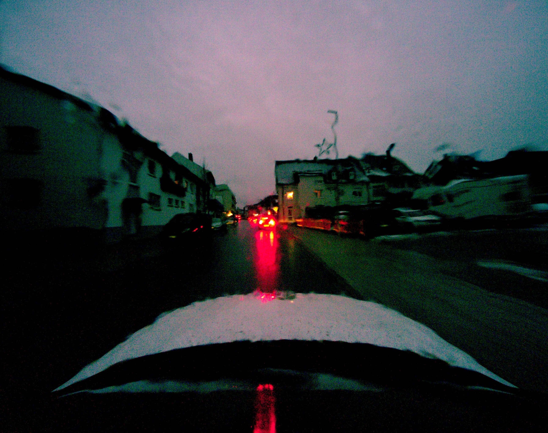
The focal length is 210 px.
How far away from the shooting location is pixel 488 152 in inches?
229

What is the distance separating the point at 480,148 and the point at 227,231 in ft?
120

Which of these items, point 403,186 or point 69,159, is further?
point 403,186

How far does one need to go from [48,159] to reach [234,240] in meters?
10.8

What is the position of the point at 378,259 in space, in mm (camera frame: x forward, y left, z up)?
(6370, -3120, -1361)

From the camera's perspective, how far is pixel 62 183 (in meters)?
11.1

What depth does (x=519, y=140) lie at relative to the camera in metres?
5.27

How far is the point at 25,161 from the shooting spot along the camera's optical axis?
10955 millimetres

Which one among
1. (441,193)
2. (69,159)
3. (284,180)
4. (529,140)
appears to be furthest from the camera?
(284,180)

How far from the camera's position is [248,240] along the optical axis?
1295cm

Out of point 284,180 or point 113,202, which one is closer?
point 113,202

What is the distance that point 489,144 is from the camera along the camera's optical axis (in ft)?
18.6

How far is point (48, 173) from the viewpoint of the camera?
1107cm

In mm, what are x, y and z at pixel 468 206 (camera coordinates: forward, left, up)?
(12464, -11605, 546)

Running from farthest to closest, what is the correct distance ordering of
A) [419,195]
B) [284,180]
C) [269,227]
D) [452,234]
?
[284,180]
[269,227]
[419,195]
[452,234]

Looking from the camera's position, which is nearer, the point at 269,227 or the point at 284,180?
the point at 269,227

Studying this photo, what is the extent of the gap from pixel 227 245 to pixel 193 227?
148 inches

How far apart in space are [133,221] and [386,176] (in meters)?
38.1

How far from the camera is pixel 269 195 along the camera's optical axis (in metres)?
45.0

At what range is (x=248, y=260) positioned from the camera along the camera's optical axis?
23.4 ft

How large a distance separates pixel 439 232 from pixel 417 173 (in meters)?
31.4

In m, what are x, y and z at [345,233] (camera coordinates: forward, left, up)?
(13.74, -4.56, -1.22)

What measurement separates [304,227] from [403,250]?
52.3ft
